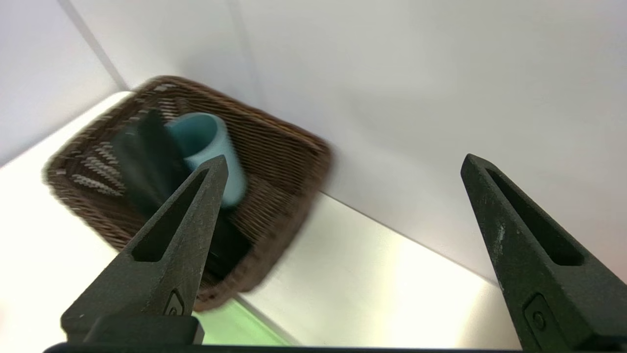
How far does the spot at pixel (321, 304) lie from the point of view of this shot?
Around 34.0 centimetres.
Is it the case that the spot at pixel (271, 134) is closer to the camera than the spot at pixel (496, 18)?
No.
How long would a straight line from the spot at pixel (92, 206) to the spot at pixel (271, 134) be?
Around 19.5 centimetres.
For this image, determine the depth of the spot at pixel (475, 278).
Around 34.0 centimetres.
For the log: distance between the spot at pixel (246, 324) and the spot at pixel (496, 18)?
Around 33.3 centimetres.
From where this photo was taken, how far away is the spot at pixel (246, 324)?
Around 32.9 centimetres.
